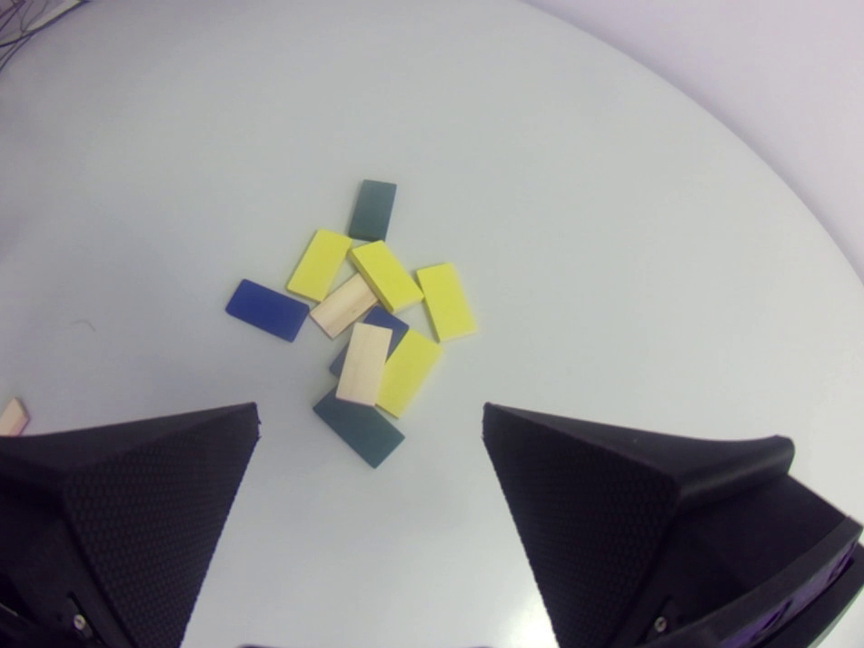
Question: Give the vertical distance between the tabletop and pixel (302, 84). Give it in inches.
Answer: Approx. 0.0 inches.

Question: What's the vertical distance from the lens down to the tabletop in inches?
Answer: Approx. 8.0 inches.

